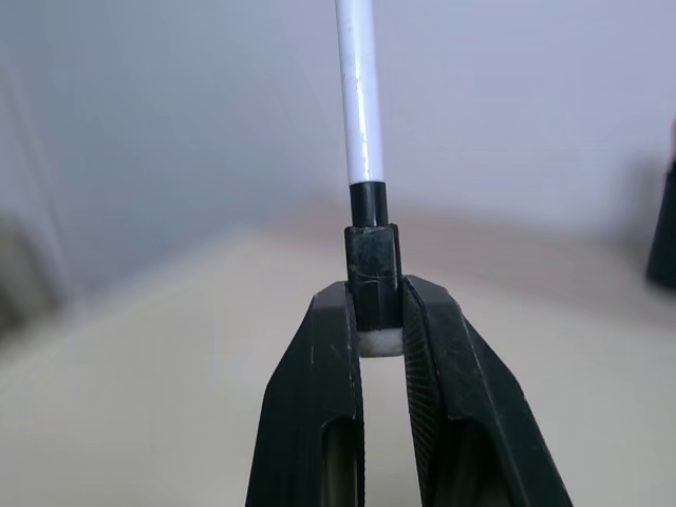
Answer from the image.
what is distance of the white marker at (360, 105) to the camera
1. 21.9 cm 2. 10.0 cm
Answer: 2
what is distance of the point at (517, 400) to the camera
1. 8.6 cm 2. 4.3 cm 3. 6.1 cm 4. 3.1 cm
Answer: 3
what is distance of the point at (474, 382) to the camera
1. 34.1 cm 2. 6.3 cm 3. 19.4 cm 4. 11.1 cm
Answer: 2
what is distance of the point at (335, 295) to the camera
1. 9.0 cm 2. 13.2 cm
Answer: 1
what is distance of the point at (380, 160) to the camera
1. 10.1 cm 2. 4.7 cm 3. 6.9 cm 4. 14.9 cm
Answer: 1
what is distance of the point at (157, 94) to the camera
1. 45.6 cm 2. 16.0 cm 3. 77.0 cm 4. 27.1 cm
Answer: 3
